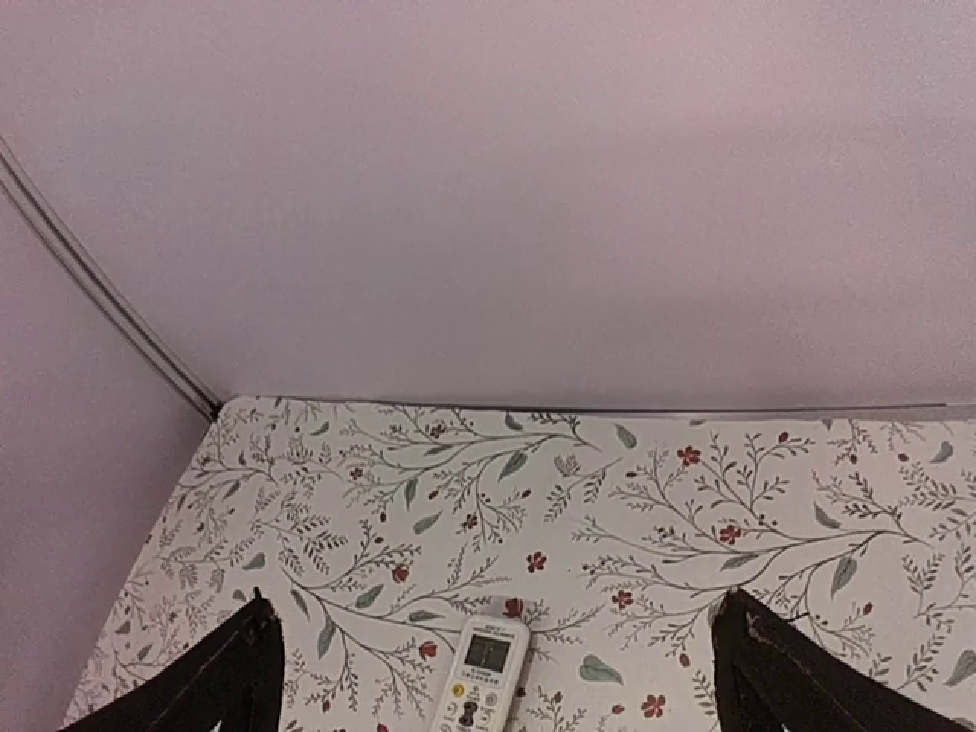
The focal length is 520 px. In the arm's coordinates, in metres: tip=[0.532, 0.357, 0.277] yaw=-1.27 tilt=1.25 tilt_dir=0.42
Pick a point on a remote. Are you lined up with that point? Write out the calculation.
Remote: at (479, 693)
Spot straight below the gripper: (640, 721)
Gap right in the picture ≈ -0.101 m
Gap up in the picture ≈ 0.028 m
Picture right, in the arm's axes = (cos(yaw), sin(yaw)) = (cos(-1.27), sin(-1.27)) = (0.296, -0.955)
Picture up, in the arm's axes = (-sin(yaw), cos(yaw)) = (0.955, 0.296)
Move = gap right × picture right + gap up × picture up = -0.101 × (0.296, -0.955) + 0.028 × (0.955, 0.296) = (-0.003, 0.105) m
Target = tip + move = (0.532, 0.357) + (-0.003, 0.105) = (0.529, 0.462) m
Distance to move = √((-0.003)² + 0.105²) = 0.105 m
Lined up (within 0.02 m)? 0.105 ≥ 0.02, so no
